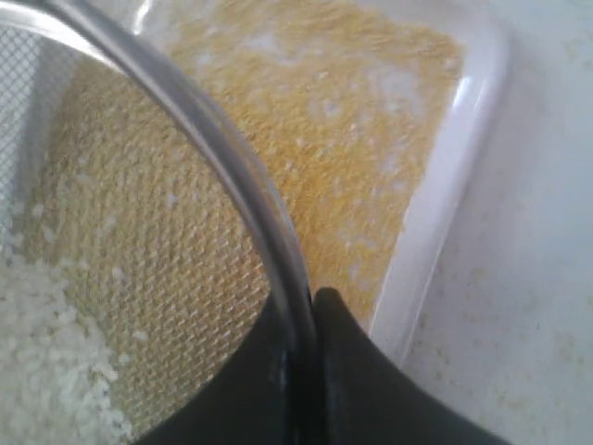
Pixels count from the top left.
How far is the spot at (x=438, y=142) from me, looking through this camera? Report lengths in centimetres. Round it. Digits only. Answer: 19
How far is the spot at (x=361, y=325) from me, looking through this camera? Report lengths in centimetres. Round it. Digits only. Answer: 20
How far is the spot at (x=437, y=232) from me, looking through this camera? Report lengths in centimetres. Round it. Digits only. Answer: 19
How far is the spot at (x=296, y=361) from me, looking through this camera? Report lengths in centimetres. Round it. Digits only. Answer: 9
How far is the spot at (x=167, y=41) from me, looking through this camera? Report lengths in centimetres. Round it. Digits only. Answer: 19
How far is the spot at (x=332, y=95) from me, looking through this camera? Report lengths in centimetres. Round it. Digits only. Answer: 19
